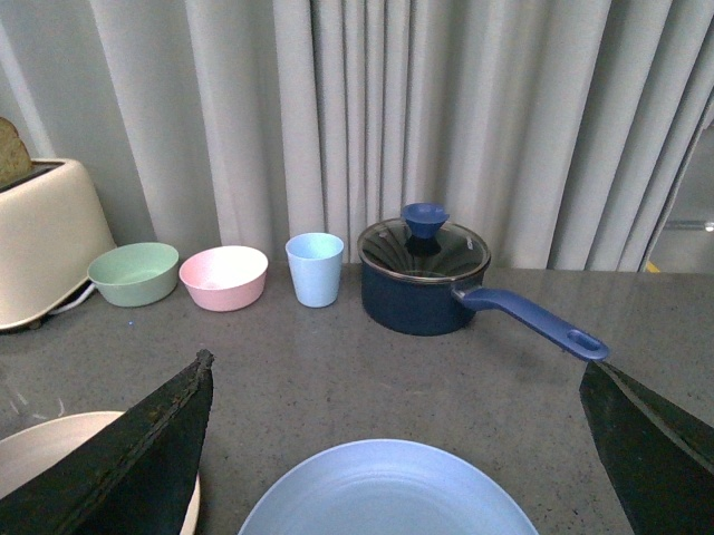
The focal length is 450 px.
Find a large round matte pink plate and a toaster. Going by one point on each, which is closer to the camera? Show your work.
Large round matte pink plate: pixel (28, 451), depth ≈ 37.4 cm
Toaster: pixel (52, 222), depth ≈ 57.1 cm
Comparison: 37.4 < 57.1
Answer: large round matte pink plate
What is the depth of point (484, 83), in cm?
56.9
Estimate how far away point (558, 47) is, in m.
0.547
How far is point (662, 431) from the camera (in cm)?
7.6
